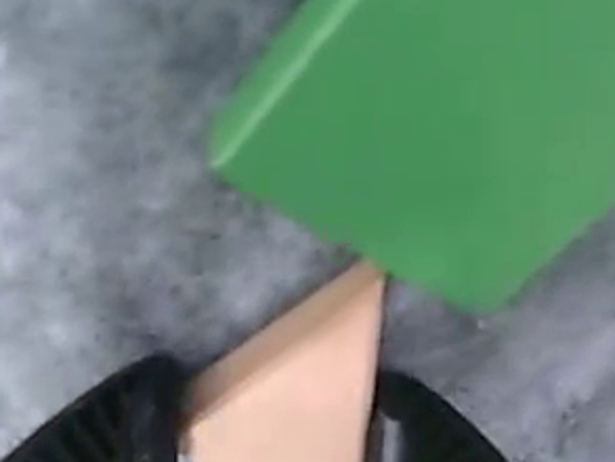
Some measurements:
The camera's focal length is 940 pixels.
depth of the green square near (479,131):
9cm
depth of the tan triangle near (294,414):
11cm
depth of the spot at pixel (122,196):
10cm
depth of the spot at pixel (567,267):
11cm
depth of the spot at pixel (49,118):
10cm
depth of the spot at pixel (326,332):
10cm
